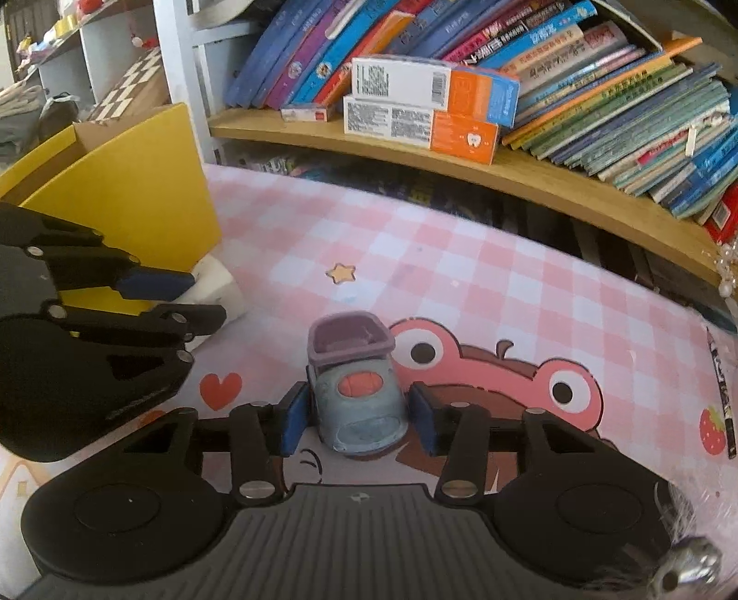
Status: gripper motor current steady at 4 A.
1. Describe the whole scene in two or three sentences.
A black gripper holds a small grey-blue toy car over a pink and white checked surface printed with cartoon pictures. A wooden shelf behind it is packed with leaning books and has two white and orange boxes at its front. A yellow box and another black mechanical arm or gripper are on the left.
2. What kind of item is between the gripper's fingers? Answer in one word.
Toy
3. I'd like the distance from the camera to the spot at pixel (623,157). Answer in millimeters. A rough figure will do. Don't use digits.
Two hundred thirty-six millimetres.
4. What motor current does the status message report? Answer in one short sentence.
The reported motor current is 4 A.
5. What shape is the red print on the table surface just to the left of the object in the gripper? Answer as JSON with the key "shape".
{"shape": "heart"}
